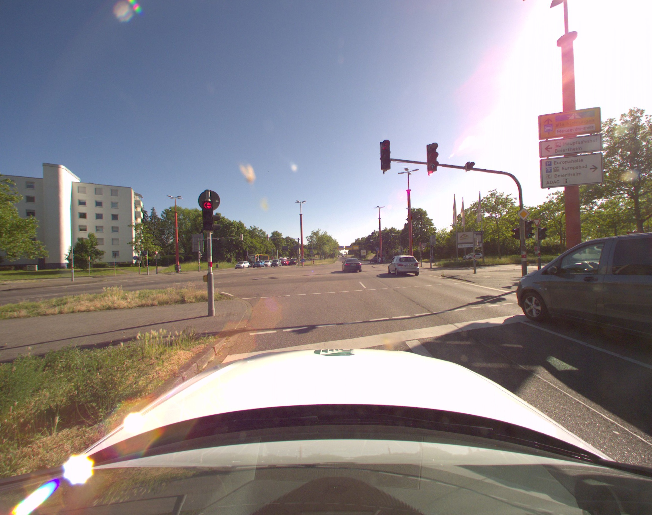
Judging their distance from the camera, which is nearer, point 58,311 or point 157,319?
point 157,319

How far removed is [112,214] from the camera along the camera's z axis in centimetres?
5532

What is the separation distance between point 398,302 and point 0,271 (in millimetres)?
70643

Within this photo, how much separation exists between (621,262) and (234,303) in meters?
9.67

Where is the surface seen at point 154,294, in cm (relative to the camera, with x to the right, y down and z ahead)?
(-722, 155, 999)

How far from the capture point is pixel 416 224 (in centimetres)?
6374

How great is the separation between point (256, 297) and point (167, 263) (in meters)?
59.8

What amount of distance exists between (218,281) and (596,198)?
34.3 m

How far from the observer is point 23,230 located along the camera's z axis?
34.7 metres

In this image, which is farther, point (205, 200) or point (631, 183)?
point (631, 183)

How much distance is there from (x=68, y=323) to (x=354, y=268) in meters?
19.9

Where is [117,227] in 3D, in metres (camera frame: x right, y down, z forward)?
(-48.60, -6.45, 55.75)

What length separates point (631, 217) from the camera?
22.8m

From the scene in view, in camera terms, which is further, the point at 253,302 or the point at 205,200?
the point at 253,302

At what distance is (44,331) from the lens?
19.4 feet

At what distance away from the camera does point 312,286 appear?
13.5 metres

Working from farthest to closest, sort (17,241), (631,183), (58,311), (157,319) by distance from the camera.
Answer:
1. (17,241)
2. (631,183)
3. (58,311)
4. (157,319)

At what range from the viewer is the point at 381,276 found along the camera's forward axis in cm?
1910

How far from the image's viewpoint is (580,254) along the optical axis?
483 cm

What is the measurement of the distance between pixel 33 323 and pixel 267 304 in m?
6.16

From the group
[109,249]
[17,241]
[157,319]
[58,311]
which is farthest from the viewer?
[109,249]

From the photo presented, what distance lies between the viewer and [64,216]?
48.7 meters

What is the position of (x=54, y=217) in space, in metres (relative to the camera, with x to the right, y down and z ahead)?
(-53.93, -7.43, 47.68)
